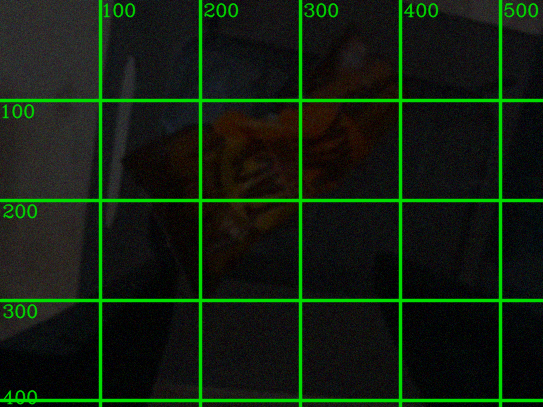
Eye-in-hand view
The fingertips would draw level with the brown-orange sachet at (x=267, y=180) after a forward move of 4.3cm.
